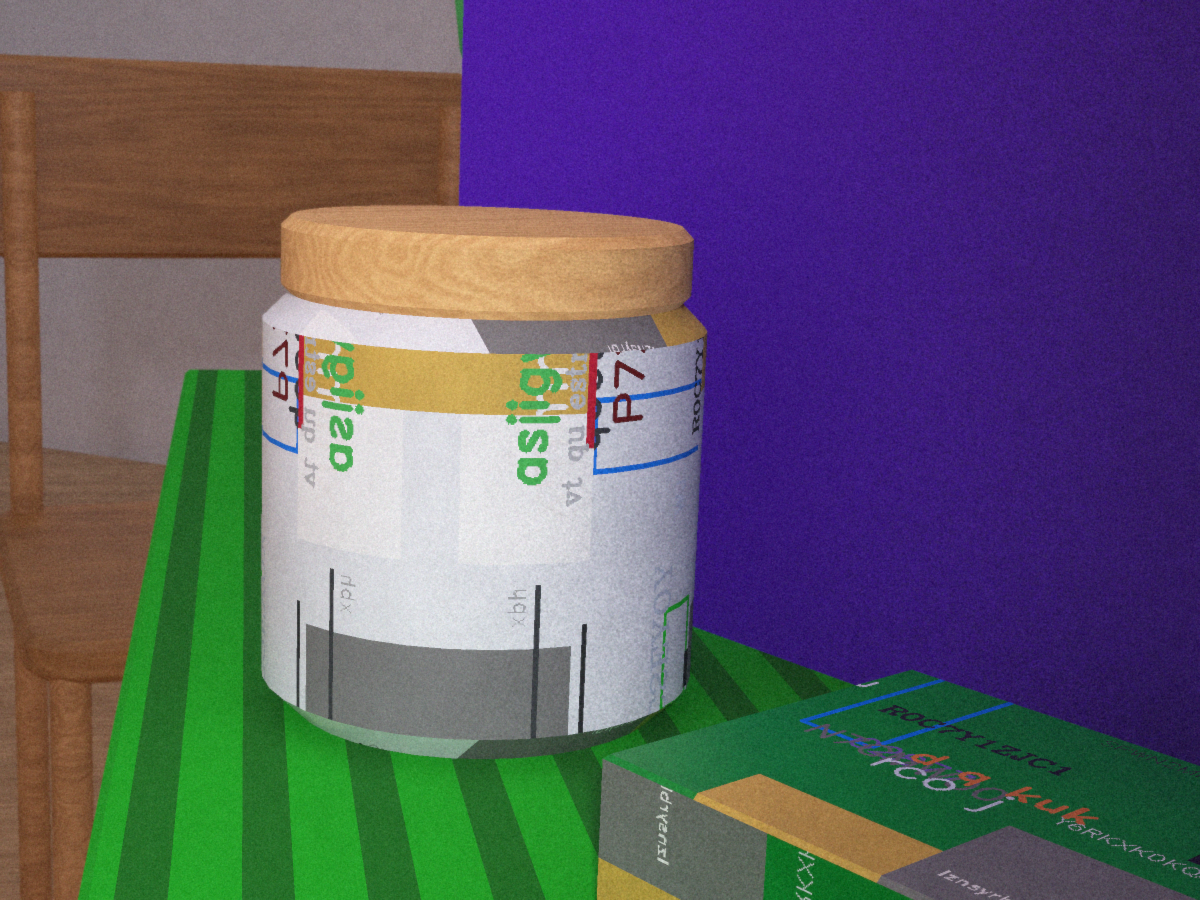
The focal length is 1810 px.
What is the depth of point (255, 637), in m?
0.405
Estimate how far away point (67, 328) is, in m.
3.983
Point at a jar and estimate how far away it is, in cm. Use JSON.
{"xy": [480, 476], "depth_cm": 32.1}
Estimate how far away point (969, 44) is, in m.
0.350
